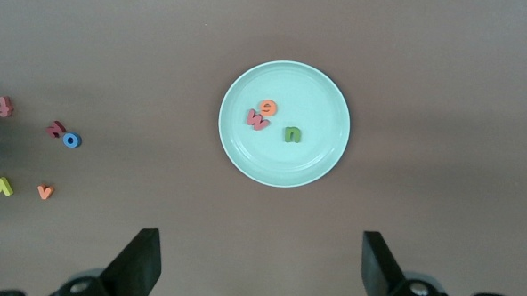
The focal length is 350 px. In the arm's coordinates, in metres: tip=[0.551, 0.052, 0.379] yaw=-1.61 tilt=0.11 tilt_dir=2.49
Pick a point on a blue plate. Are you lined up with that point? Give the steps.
Blue plate: pixel (312, 103)
Where the gripper would land: (292, 102)
Gap right in the image ≈ 0.029 m
Gap up in the image ≈ -0.002 m
Image right, in the arm's axes = (cos(yaw), sin(yaw)) = (cos(-1.61), sin(-1.61)) = (-0.039, -0.999)
Image up, in the arm's axes = (-sin(yaw), cos(yaw)) = (0.999, -0.039)
Move = gap right × image right + gap up × image up = 0.029 × (-0.039, -0.999) + (-0.002) × (0.999, -0.039) = (-0.003, -0.029) m
Target = tip + move = (0.551, 0.052) + (-0.003, -0.029) = (0.548, 0.023) m
Distance to move = √((-0.003)² + (-0.029)²) = 0.029 m
Lined up (within 0.02 m)? 0.029 ≥ 0.02, so no
